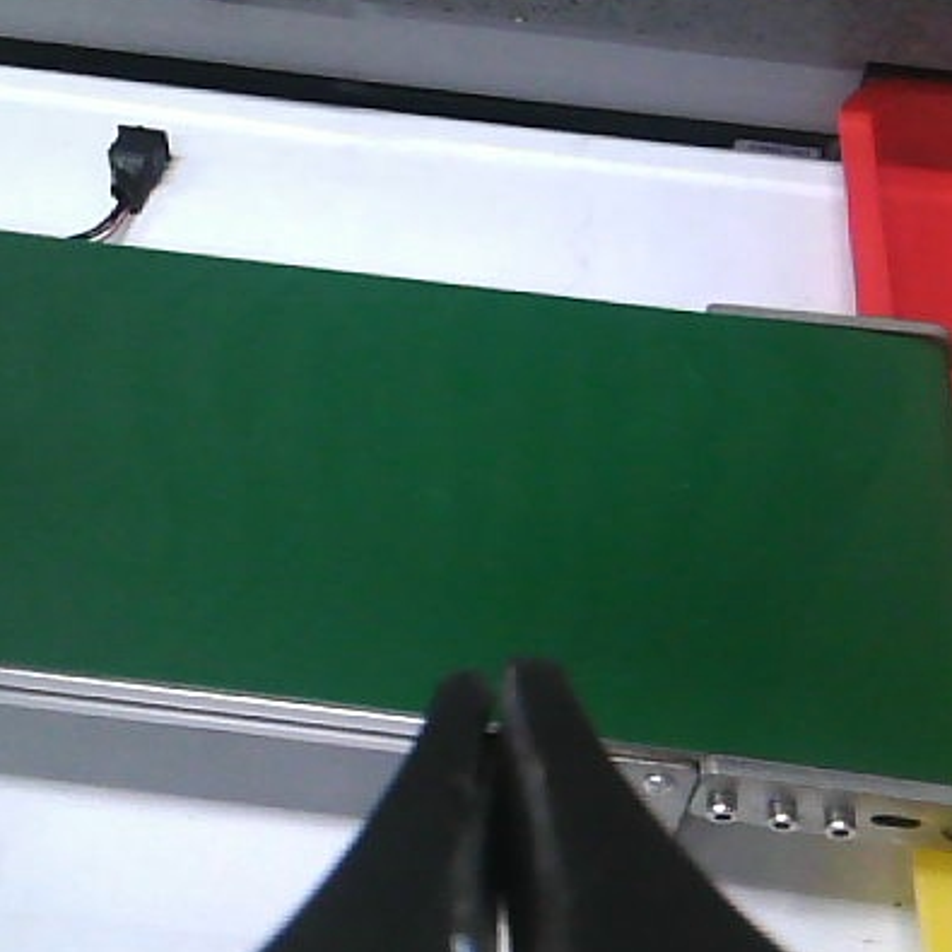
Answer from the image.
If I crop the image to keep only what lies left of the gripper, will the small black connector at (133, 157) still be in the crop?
yes
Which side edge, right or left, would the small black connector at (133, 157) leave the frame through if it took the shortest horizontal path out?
left
